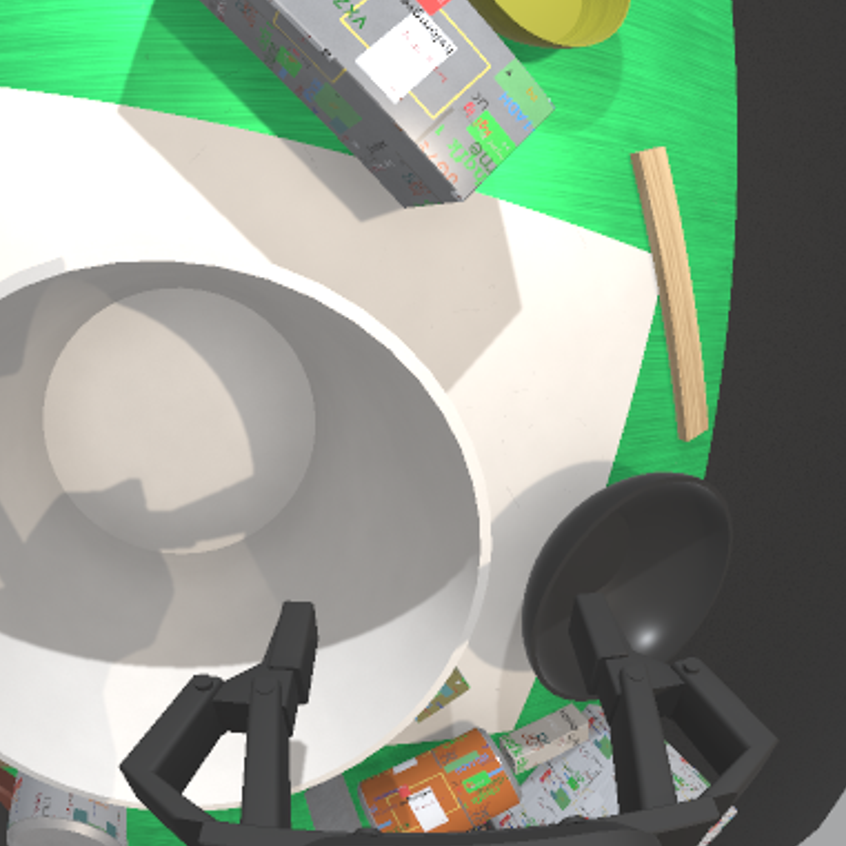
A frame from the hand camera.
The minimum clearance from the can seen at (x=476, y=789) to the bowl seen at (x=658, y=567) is 71 mm.
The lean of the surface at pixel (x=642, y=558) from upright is 51 deg.
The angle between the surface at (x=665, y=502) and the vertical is 42 deg.
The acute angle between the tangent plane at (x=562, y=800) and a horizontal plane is 90 deg.
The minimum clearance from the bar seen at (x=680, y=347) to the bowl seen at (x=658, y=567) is 44 mm.
